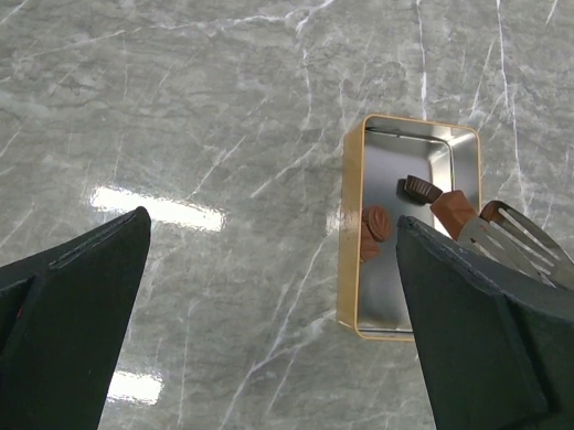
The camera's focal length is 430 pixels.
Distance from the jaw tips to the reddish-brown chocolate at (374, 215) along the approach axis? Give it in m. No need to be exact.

0.14 m

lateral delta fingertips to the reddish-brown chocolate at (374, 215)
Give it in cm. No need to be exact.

8 cm right

